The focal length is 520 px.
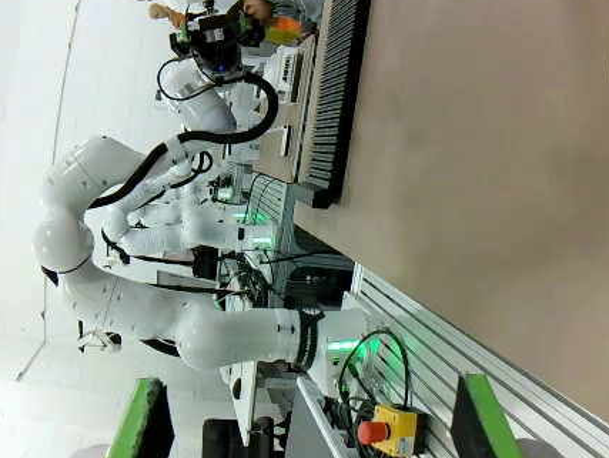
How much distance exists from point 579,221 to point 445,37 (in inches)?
12.72

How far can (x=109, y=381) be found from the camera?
4.511 m

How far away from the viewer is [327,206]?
34.85 inches

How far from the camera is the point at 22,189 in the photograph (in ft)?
14.790

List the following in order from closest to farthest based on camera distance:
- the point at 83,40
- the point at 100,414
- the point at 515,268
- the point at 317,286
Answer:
the point at 515,268, the point at 317,286, the point at 100,414, the point at 83,40

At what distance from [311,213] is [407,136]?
423 mm

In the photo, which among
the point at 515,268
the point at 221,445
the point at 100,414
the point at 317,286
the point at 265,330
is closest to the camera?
the point at 515,268

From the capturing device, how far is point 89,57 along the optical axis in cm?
439.9

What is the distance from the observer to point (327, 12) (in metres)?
1.084

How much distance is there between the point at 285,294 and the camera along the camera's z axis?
7.385ft

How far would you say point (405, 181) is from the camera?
0.642 meters

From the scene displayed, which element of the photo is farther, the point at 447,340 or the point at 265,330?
the point at 265,330

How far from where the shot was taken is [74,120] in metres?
4.502

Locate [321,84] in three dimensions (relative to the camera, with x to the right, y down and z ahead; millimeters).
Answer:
(35, -293, 1015)

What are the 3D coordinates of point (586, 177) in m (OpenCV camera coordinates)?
(0.207, -0.039, 0.336)

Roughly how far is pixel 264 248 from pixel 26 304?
383.6 centimetres

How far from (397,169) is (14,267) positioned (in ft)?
16.612

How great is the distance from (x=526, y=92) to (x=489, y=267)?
162 mm

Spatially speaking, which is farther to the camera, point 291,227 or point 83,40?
point 83,40

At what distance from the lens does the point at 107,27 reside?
438.0 cm

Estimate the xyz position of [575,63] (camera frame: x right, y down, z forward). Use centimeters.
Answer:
(21.4, -13.2, 35.2)

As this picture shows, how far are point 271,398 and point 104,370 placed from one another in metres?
2.646
